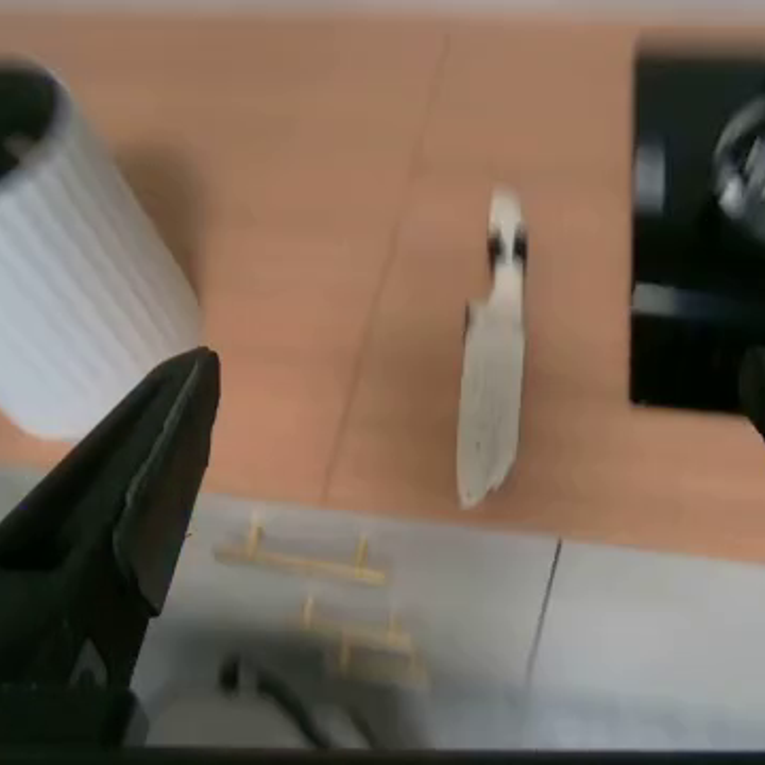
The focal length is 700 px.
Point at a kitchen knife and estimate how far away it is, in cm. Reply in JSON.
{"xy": [487, 383], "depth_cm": 43.6}
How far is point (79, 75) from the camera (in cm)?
66.1
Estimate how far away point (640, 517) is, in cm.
39.9
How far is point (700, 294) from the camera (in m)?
0.470
